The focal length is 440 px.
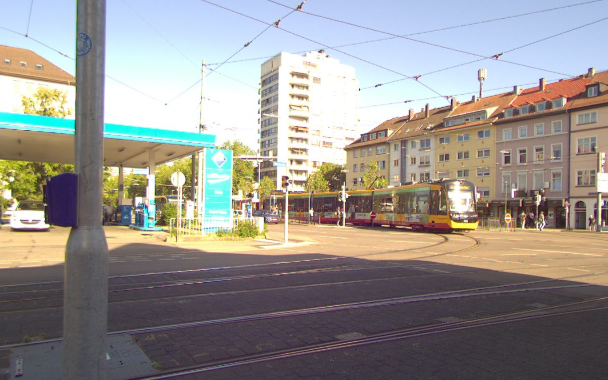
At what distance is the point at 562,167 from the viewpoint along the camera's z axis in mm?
57567

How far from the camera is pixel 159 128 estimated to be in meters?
22.4

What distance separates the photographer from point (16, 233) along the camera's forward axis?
17.1 m

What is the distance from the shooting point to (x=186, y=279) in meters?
8.09

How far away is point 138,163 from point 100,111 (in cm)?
3716

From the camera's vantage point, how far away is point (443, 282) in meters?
8.21

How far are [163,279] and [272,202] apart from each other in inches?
1812

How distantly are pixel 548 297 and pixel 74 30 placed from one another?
7789mm

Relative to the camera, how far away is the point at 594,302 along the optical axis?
6897mm

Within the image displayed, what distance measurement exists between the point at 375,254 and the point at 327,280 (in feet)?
16.2

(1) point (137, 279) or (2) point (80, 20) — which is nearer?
(2) point (80, 20)

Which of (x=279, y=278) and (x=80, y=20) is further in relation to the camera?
(x=279, y=278)

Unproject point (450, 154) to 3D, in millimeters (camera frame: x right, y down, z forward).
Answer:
(23149, -5338, 71581)

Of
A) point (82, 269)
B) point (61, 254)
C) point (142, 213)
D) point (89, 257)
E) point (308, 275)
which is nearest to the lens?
point (308, 275)

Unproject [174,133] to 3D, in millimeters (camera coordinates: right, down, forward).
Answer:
(-6867, -2849, 22861)

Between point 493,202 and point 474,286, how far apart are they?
62124mm

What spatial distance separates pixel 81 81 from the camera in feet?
5.03

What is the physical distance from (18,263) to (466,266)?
35.7 feet

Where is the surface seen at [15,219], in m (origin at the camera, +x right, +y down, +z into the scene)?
(-13.62, 1.34, 19.80)

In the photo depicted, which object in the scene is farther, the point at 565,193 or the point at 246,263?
the point at 565,193

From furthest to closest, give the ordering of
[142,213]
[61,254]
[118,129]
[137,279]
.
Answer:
[142,213]
[118,129]
[61,254]
[137,279]

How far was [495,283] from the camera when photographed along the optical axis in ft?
27.2

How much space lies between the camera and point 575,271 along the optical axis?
1032 cm
